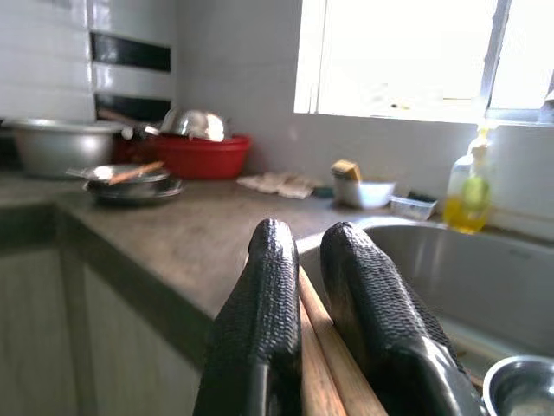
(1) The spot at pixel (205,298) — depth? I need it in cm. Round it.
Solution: 35
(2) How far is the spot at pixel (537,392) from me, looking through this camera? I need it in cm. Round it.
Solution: 46
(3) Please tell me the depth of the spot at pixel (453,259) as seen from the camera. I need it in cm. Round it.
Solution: 62
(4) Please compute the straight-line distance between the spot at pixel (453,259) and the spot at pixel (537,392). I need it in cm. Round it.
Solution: 22
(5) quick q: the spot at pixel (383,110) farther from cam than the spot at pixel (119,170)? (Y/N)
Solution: Y
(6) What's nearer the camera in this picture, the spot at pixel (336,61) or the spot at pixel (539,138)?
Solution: spot at pixel (539,138)
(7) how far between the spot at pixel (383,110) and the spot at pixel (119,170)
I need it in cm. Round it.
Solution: 64
